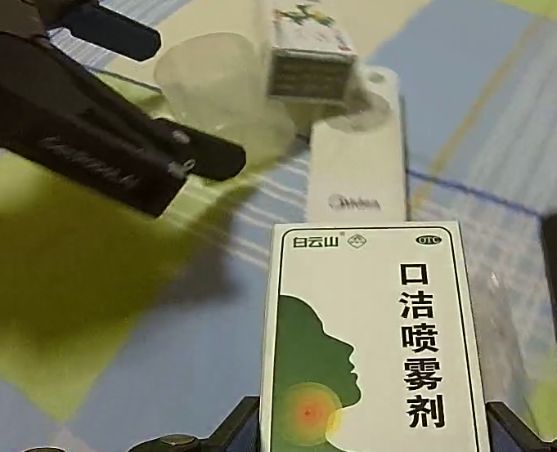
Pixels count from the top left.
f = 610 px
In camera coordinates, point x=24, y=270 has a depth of 257 mm.
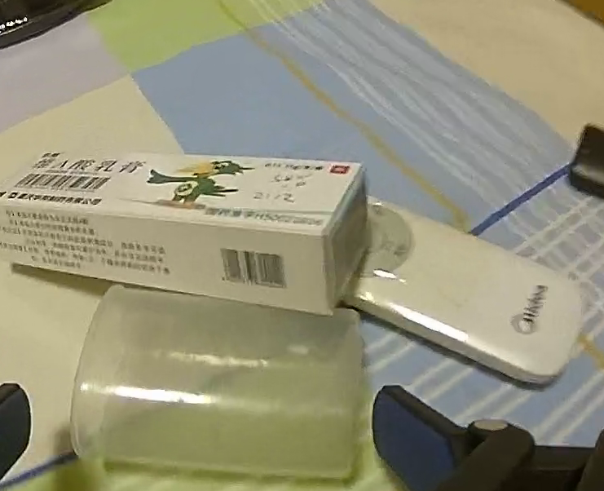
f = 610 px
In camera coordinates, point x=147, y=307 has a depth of 163 mm.
